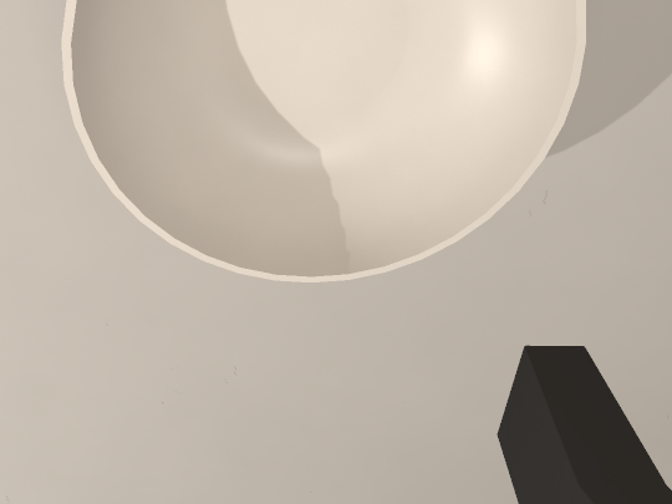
The distance separating the bowl at (320, 92) and the spot at (469, 332) is roughly 6.0 inches.
The z-distance from the camera to the spot at (469, 332) is 15.3 inches.
Along the camera's viewing axis, the spot at (179, 402) is 15.8 inches out.
The actual distance between the spot at (242, 163) and the spot at (644, 401) is close to 10.4 inches.
The camera is separated from the spot at (472, 29) by 11.1 inches.
From the spot at (179, 402) to the spot at (472, 29) it is 9.3 inches.
Between the spot at (242, 163) and the spot at (585, 255), the one more in the foreground is the spot at (242, 163).
In the comparison between the spot at (644, 401) and the bowl at (320, 92), the closer to the camera is the bowl at (320, 92).
